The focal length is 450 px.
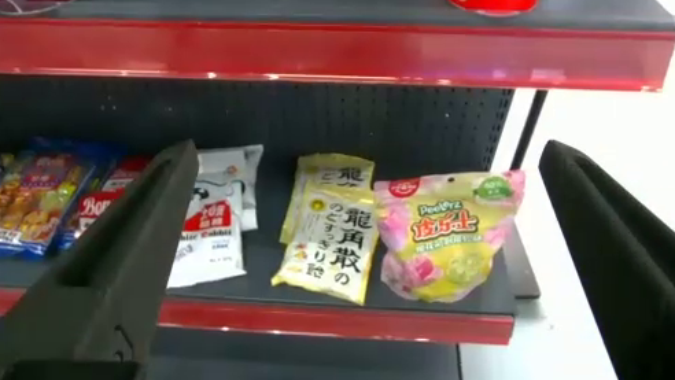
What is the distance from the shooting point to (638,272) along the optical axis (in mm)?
85

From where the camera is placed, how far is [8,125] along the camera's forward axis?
80.4 centimetres

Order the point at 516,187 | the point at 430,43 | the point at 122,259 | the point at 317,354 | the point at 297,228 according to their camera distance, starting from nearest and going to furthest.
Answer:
the point at 122,259 → the point at 430,43 → the point at 516,187 → the point at 297,228 → the point at 317,354

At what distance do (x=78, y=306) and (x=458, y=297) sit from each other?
603mm

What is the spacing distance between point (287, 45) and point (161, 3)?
10.4 centimetres

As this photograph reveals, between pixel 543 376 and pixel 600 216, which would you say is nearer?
pixel 600 216

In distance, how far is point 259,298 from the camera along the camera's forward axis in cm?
62.8

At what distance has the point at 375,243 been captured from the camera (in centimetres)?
67.4

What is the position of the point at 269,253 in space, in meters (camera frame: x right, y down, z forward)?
(-0.101, 0.095, 0.681)

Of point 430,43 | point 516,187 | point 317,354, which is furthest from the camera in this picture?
point 317,354

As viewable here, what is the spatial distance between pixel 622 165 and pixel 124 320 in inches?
72.48

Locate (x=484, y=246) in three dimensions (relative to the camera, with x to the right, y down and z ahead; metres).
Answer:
(0.185, 0.071, 0.569)

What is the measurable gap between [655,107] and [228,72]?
6.457 feet

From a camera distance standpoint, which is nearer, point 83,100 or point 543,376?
point 83,100

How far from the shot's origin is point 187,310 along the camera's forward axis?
0.64m

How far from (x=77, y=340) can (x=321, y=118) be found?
70.8cm

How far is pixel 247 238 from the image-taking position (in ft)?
2.29

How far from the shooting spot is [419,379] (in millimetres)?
952

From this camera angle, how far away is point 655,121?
5.648ft

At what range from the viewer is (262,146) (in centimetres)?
80.7

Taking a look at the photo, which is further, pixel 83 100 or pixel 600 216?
pixel 83 100

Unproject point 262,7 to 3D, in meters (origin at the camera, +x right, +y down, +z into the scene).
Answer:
(-0.053, -0.130, 0.316)

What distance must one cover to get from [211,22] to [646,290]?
29.9 centimetres
